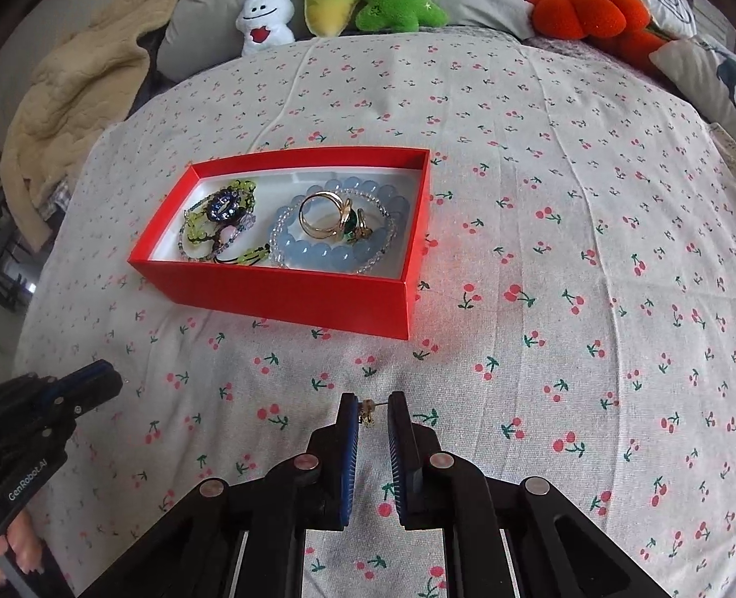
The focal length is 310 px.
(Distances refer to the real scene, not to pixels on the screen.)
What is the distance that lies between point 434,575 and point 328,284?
5.47 inches

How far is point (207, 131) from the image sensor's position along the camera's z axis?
0.322 metres

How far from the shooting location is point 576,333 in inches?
5.60

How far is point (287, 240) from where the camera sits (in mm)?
155

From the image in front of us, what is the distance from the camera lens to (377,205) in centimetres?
15.6

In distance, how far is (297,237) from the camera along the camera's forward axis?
156mm

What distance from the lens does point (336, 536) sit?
11.3cm

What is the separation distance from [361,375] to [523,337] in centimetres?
8.7

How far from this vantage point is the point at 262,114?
1.028 feet

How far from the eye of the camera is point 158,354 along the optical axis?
0.586ft

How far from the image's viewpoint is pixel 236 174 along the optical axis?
0.642 feet

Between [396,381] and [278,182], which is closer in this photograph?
[396,381]

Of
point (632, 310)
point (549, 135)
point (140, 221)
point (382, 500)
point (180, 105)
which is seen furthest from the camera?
point (180, 105)

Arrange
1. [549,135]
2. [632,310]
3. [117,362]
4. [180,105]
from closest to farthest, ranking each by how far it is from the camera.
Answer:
[632,310], [117,362], [549,135], [180,105]

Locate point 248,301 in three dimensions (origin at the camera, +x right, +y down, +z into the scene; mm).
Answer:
(-66, 1, 164)

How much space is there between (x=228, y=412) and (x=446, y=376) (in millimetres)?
122

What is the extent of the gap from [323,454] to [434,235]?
0.502 feet

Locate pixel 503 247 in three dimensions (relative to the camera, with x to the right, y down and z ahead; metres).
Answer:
(0.084, -0.033, 0.180)

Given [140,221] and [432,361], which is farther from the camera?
[140,221]

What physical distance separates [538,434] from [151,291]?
0.279 metres

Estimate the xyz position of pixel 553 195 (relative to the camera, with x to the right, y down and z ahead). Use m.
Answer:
(0.135, -0.079, 0.189)

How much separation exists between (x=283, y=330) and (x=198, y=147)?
285mm
